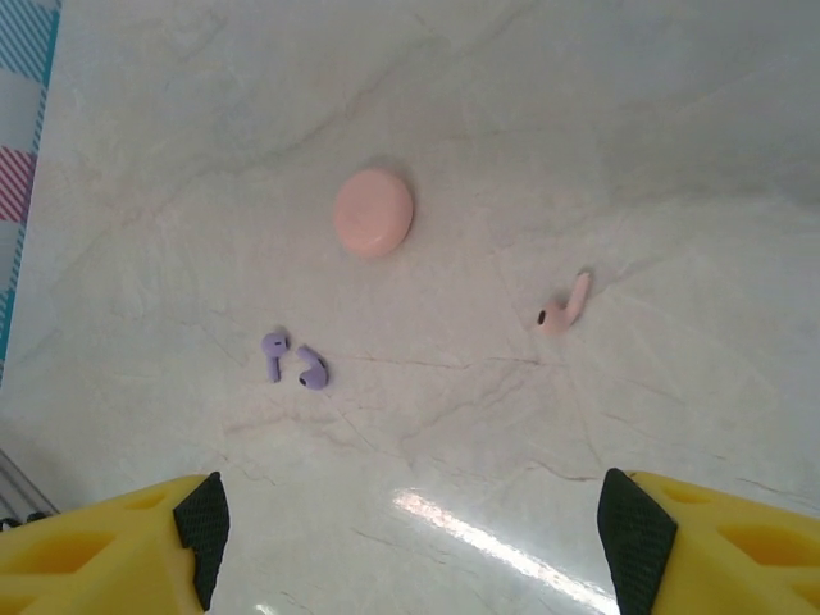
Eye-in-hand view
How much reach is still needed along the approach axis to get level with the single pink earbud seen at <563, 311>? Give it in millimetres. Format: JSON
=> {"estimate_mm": 131}
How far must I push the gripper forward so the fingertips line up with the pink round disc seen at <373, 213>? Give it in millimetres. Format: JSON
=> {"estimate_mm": 198}
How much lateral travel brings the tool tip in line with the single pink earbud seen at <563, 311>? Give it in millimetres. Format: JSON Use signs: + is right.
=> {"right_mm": 68}
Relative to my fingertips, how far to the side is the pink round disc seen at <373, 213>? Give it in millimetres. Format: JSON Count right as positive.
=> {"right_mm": -19}
